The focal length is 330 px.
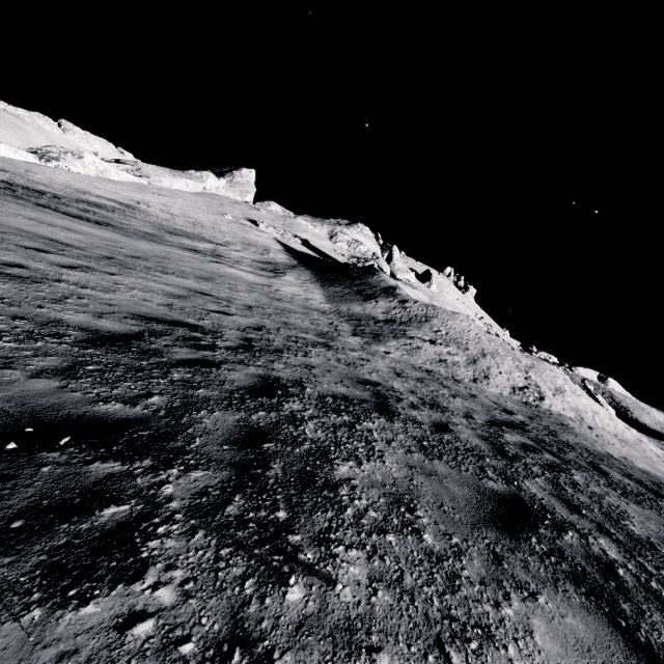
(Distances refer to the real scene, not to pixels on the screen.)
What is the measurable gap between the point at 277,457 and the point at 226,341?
385cm

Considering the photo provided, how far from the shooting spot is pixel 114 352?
4027mm

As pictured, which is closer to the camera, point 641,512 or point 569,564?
point 569,564

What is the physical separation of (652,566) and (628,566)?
461mm

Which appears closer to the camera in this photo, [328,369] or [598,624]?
[598,624]

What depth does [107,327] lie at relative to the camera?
4727mm

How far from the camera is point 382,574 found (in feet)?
6.33

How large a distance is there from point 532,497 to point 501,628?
2664 millimetres

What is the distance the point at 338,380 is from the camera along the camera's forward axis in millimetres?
6449

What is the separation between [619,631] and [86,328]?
598 centimetres

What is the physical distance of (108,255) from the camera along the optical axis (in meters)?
9.71

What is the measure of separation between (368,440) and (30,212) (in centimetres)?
1336

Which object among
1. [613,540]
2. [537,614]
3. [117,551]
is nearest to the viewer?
[117,551]

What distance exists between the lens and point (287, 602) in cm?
156

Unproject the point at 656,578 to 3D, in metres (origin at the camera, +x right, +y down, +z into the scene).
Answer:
(3.03, 2.30, 3.10)

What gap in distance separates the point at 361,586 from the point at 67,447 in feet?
6.53

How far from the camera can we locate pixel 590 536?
138 inches

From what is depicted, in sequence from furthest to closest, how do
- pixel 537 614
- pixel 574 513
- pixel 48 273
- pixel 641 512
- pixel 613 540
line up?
pixel 48 273 > pixel 641 512 > pixel 574 513 > pixel 613 540 > pixel 537 614

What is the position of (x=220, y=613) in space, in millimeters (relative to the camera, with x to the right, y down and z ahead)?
(-477, 1204, 1419)

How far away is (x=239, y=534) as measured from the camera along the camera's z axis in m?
1.87

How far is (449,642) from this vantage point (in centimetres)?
164

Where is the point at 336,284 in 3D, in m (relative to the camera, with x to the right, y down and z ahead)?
(0.33, -3.30, 23.19)

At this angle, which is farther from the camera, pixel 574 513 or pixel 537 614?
pixel 574 513
